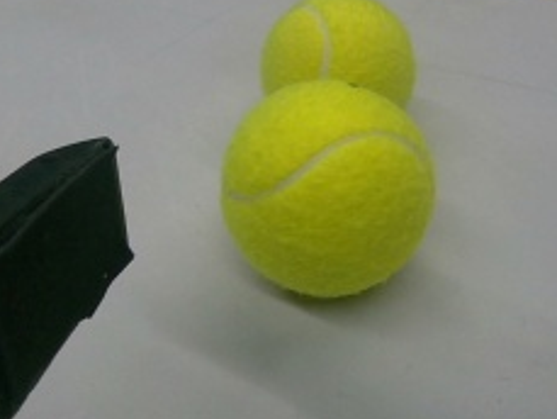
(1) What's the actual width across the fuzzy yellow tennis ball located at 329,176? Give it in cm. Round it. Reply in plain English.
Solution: The real width of the fuzzy yellow tennis ball located at 329,176 is roughly 6 centimeters.
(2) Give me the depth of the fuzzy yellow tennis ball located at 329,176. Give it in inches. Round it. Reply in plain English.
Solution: The distance from the camera to the fuzzy yellow tennis ball located at 329,176 is 5 inches.
